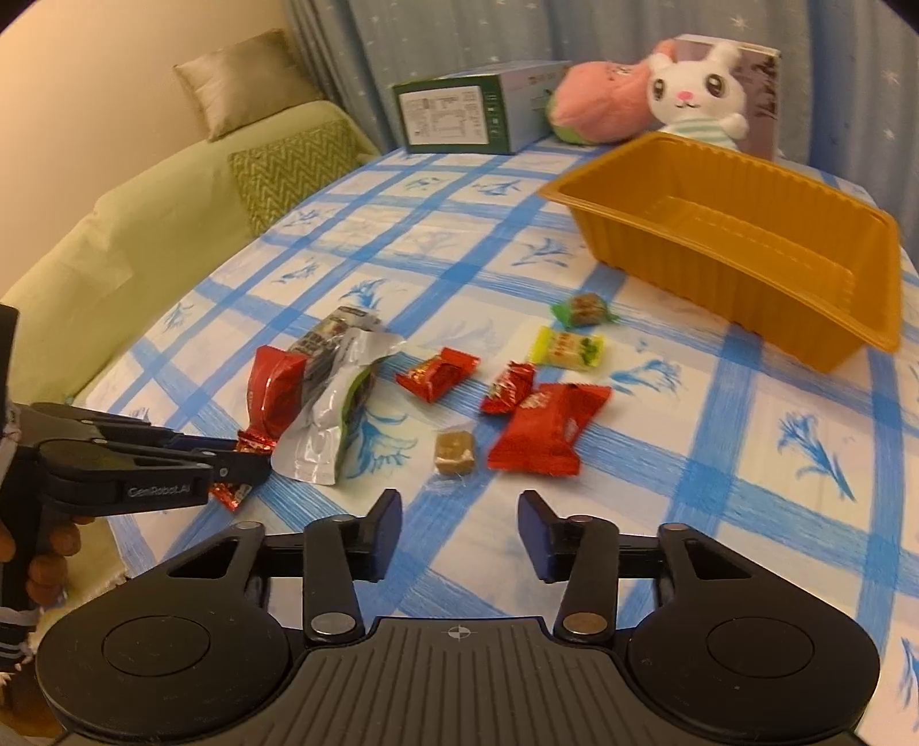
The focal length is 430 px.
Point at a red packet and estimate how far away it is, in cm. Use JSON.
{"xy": [438, 374], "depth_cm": 25.7}
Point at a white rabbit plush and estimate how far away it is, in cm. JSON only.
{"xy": [700, 102], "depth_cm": 32.9}
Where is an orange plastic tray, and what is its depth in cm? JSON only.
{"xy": [783, 255], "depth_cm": 28.9}
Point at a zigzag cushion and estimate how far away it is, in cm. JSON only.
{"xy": [275, 174], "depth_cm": 109.1}
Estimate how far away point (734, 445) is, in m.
0.199
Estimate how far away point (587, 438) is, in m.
0.224
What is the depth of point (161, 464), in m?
0.161
